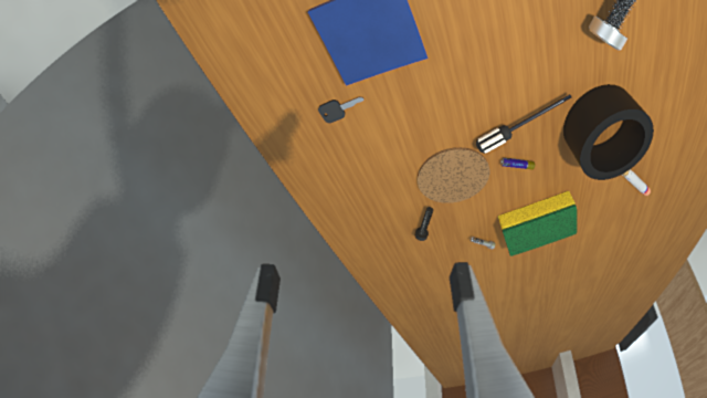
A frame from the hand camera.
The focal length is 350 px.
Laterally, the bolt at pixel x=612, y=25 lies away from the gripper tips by 0.228 meters to the right.
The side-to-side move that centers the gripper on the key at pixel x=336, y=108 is 0.024 meters to the left.
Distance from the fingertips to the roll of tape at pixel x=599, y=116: 0.312 meters.
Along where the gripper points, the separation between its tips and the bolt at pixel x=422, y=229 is 0.216 meters.
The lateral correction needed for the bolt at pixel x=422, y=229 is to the right.
